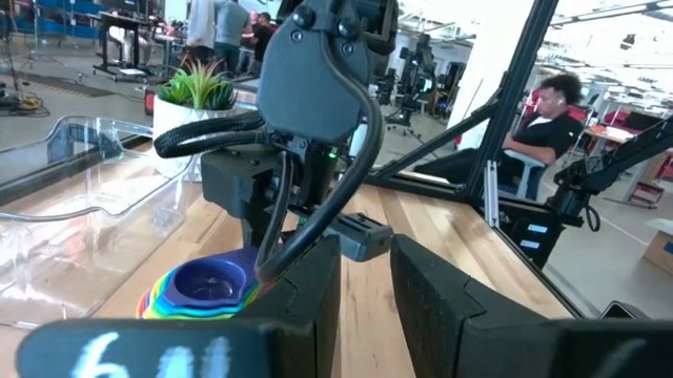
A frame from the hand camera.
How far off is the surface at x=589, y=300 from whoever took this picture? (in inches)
90.3 in

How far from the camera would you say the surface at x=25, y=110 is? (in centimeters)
296.4 cm

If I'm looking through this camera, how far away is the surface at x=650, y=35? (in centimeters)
400.3 cm

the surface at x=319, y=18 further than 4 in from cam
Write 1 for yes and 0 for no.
1

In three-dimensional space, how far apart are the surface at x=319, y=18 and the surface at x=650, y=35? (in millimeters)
5609 mm

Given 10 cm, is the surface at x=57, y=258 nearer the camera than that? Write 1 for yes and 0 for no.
0

